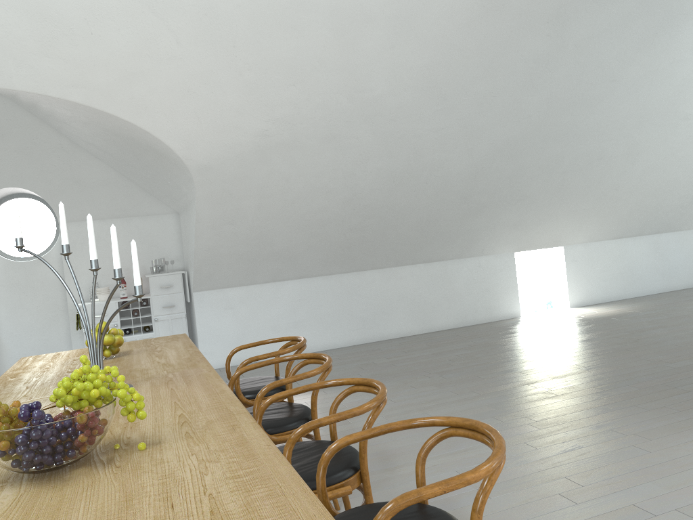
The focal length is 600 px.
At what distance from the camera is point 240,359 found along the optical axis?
702 centimetres

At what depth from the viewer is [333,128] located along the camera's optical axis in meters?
5.45

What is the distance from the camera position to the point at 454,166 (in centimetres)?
642

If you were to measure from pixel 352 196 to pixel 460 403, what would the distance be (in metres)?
2.57

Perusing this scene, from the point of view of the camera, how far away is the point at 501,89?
18.6ft

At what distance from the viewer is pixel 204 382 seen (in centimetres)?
248

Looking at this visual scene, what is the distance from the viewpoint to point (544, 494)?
9.52ft

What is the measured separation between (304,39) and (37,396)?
3.17m

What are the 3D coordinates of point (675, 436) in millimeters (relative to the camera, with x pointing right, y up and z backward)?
(1894, -1120, -3457)

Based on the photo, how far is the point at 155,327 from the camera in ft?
22.6

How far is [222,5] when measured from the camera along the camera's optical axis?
165 inches

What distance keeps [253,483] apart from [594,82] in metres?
5.76

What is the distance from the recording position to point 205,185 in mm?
5540

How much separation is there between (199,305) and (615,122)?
5.09 metres

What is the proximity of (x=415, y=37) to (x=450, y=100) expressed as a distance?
878 millimetres

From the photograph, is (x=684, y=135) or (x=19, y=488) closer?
(x=19, y=488)

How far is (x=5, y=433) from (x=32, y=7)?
3.29 metres

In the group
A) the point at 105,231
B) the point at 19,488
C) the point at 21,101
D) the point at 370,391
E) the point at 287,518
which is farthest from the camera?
the point at 105,231

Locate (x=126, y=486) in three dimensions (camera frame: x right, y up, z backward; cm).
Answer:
(-52, -58, -142)

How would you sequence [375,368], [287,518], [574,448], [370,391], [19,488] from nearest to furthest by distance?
[287,518], [19,488], [370,391], [574,448], [375,368]

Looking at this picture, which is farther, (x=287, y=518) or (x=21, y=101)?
(x=21, y=101)

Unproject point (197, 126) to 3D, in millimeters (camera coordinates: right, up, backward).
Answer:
(-1235, 957, -4963)

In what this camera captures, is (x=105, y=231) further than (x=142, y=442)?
Yes
